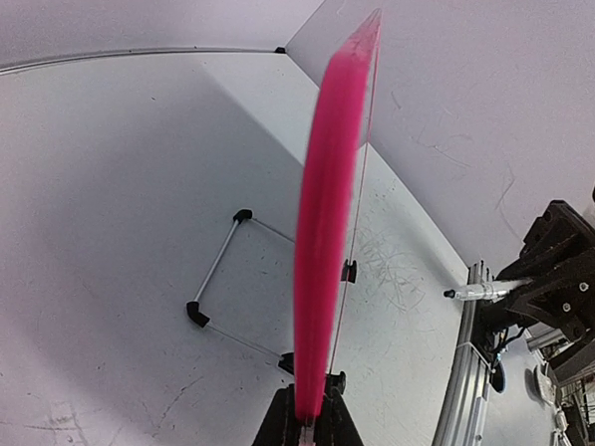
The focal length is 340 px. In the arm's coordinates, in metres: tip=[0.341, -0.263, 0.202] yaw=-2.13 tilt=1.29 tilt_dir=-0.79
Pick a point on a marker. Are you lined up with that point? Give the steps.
Marker: pixel (494, 290)
Where the gripper would land if lowered straight down: (155, 437)
Gap right in the image ≈ 0.111 m
Gap up in the image ≈ 0.065 m
Image right, in the arm's axes = (cos(yaw), sin(yaw)) = (cos(-2.13), sin(-2.13)) = (-0.531, -0.848)
Image up, in the arm's axes = (-sin(yaw), cos(yaw)) = (0.848, -0.531)
Move = gap right * image right + gap up * image up = 0.111 * (-0.531, -0.848) + 0.065 * (0.848, -0.531) = (-0.004, -0.129) m
Goal = tip + move = (0.341, -0.263) + (-0.004, -0.129) = (0.337, -0.392) m
Distance to move = sqrt((-0.004)^2 + (-0.129)^2) = 0.129 m
Lined up (within 0.02 m)? 0.129 >= 0.02, so no
